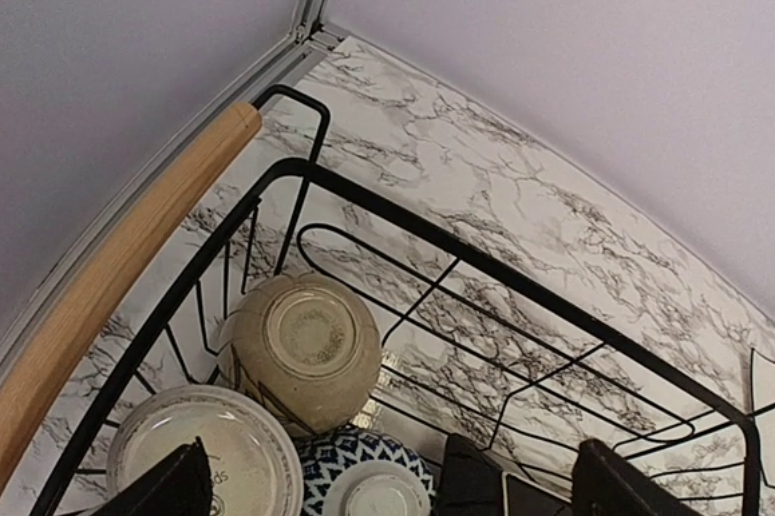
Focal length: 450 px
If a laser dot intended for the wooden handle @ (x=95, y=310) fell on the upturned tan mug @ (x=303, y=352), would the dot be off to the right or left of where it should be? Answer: right
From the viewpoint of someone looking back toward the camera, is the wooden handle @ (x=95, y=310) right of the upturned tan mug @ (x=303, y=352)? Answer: yes
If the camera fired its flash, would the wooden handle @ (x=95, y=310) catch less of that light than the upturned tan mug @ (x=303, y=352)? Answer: no
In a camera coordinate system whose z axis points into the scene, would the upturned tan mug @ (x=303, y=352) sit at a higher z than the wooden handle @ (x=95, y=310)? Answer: yes
